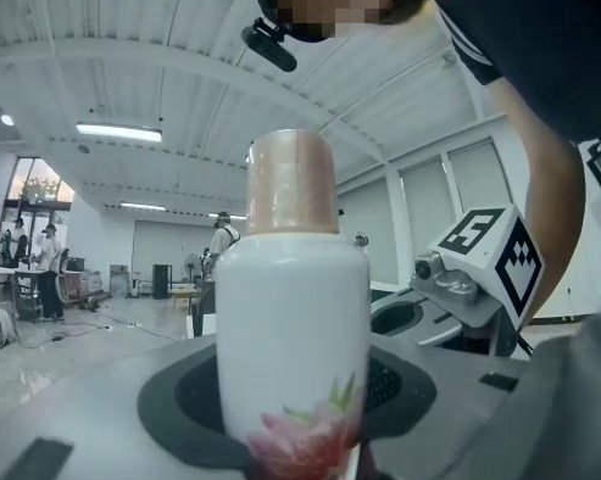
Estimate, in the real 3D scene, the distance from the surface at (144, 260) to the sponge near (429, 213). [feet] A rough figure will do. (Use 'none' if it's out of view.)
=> none
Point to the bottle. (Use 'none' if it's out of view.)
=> (291, 331)
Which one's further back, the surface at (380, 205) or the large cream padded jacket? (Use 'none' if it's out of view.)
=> none
